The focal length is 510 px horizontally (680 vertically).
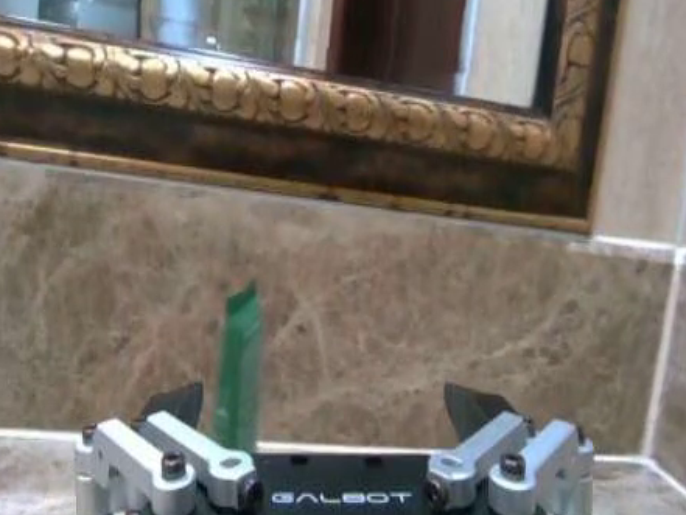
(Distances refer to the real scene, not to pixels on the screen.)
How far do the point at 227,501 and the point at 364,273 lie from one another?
0.217 metres

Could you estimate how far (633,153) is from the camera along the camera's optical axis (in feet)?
1.268

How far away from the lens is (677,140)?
39.4 centimetres

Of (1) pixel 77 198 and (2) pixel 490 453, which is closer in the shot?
(2) pixel 490 453

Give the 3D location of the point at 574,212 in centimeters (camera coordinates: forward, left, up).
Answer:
(36.5, -16.0, 2.4)

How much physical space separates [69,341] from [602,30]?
1.204 feet

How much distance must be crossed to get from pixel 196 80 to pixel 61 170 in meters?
0.089

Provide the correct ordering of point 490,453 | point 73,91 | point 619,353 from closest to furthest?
point 490,453 < point 73,91 < point 619,353

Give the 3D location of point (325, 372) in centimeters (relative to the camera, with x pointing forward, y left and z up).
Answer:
(33.5, 1.2, -5.6)

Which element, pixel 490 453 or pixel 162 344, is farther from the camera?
pixel 162 344

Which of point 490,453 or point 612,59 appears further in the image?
point 612,59

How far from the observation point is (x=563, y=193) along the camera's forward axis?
0.357 metres

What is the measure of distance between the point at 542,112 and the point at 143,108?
9.84 inches

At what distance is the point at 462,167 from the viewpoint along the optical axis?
1.092ft

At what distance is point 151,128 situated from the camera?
0.283 meters

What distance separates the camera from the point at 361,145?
0.314 m

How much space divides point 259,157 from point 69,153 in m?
0.110

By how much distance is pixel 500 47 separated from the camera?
0.633m

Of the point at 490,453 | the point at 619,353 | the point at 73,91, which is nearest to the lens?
the point at 490,453

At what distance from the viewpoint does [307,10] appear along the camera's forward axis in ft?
6.091

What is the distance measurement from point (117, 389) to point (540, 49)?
0.318m

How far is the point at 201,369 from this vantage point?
0.313 metres

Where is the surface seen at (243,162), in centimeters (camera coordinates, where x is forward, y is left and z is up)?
(30.3, 6.1, 4.4)
